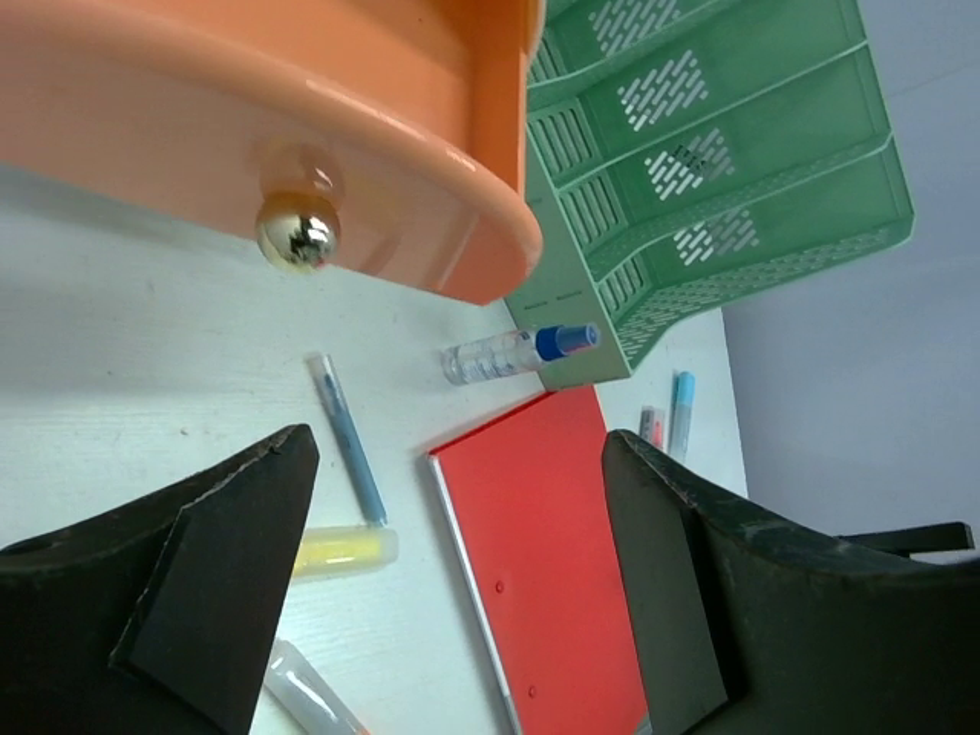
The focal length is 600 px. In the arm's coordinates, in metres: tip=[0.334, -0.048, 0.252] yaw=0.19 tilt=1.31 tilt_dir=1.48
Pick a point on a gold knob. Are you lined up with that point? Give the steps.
Gold knob: pixel (297, 225)
Where the gripper would land, going straight down: (143, 501)
Error right in the image ≈ -0.035 m (as if seen from straight overhead; perspective puts the point's pixel right of the landing spot)
Error up in the image ≈ 0.057 m
Image right, in the arm's axes = (cos(yaw), sin(yaw)) = (cos(0.19), sin(0.19)) = (0.982, 0.189)
Image up, in the arm's axes = (-sin(yaw), cos(yaw)) = (-0.189, 0.982)
Move = error right × image right + error up × image up = -0.035 × (0.982, 0.189) + 0.057 × (-0.189, 0.982) = (-0.045, 0.049) m
Goal = tip + move = (0.334, -0.048) + (-0.045, 0.049) = (0.289, 0.001) m
Distance to move = √((-0.045)² + 0.049²) = 0.067 m
Lined up (within 0.02 m)? 0.067 ≥ 0.02, so no
